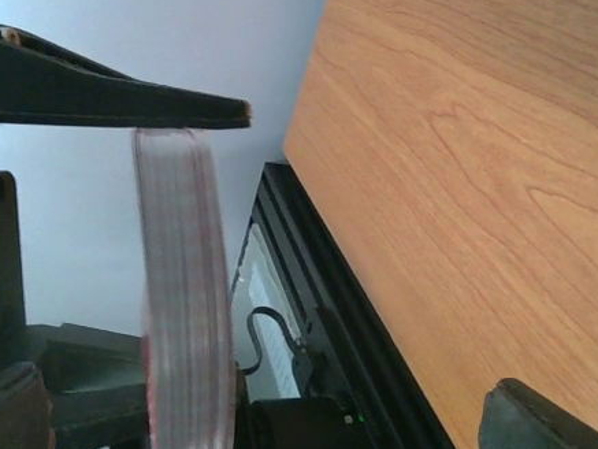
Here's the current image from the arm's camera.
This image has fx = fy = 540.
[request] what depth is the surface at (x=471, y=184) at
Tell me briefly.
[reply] 26.4 centimeters from the camera.
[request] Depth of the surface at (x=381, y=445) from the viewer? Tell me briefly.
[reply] Around 31.3 centimeters.
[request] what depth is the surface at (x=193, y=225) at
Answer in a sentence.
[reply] Its depth is about 8.3 centimeters.
